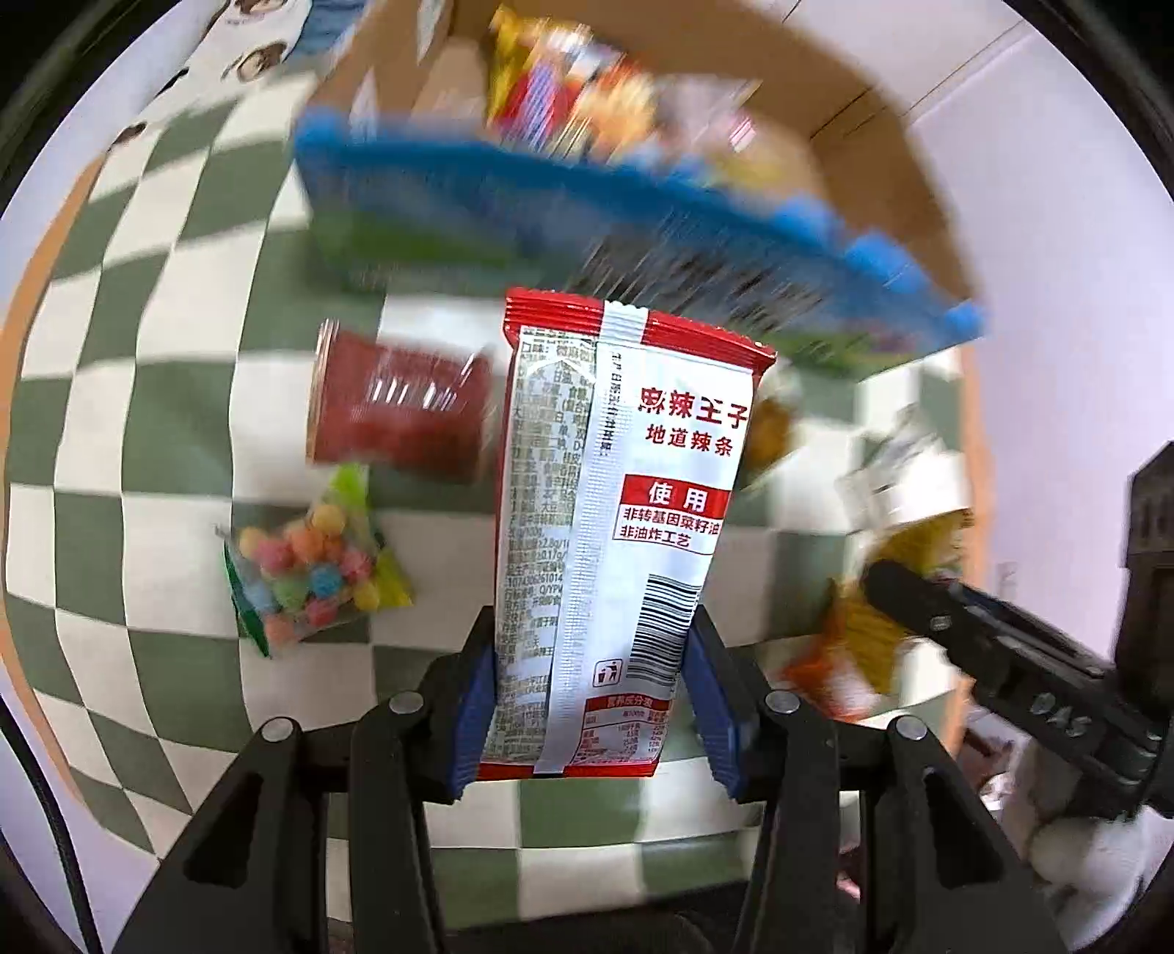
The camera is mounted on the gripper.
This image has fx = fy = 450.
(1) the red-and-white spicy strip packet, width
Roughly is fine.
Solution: About 2 inches, judging by the image.
